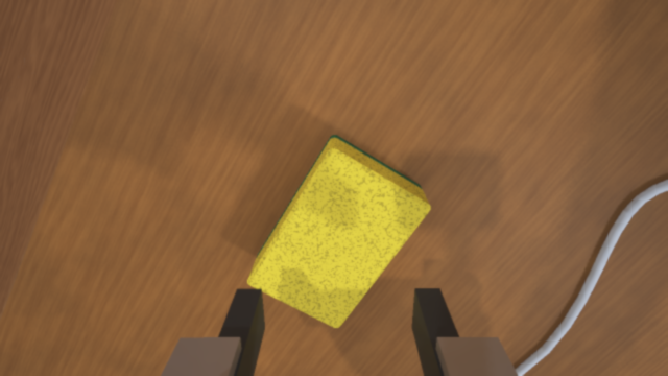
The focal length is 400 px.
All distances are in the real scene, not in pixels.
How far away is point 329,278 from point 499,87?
0.465 feet

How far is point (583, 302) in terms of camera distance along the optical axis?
261mm

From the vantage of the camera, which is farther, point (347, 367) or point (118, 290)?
point (347, 367)

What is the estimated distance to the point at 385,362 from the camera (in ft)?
0.956

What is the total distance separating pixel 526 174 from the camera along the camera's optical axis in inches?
9.27

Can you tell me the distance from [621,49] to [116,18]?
0.871ft

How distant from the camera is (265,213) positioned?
0.817 ft

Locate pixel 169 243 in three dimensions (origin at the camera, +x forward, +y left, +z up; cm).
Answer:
(25.9, 10.7, -3.6)

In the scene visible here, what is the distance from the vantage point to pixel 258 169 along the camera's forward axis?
0.783ft

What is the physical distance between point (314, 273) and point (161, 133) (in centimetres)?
12.0

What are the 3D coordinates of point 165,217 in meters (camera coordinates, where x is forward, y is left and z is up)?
(0.252, 0.107, -0.019)

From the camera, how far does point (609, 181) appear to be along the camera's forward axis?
0.236 meters

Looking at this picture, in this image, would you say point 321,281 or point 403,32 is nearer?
point 403,32

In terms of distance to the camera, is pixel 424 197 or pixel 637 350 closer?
pixel 424 197

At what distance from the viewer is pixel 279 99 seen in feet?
0.731

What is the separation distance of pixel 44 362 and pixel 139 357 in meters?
0.074

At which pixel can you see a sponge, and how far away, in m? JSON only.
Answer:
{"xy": [338, 233], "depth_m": 0.217}

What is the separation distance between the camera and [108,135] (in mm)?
233
